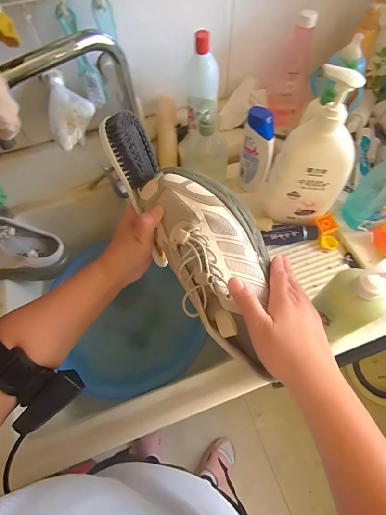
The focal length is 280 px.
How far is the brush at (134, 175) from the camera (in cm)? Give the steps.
Edges: (102, 121), (167, 264)
Real size parallel to the image plane ≈ 18.4 cm
Apparent size = √((167 − 102)² + (264 − 121)²) = 157 px
Depth = focal length × real size ÷ apparent size = 280 × 18.4 ÷ 157 = 32.8 cm
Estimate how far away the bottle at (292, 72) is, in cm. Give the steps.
Edges: (307, 9), (276, 133)
Real size parallel to the image plane ≈ 26.4 cm
Apparent size = √((307 − 276)² + (133 − 9)²) = 128 px
Depth = focal length × real size ÷ apparent size = 280 × 26.4 ÷ 128 = 57.8 cm
